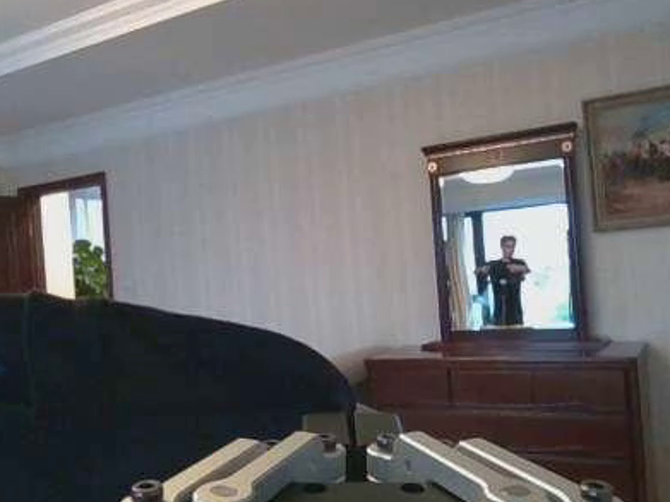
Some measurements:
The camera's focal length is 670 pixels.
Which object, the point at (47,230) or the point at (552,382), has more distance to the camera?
point at (47,230)

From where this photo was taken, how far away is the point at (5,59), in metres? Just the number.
3.50

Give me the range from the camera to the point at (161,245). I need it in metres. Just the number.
4.34

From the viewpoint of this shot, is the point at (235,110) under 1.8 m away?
No

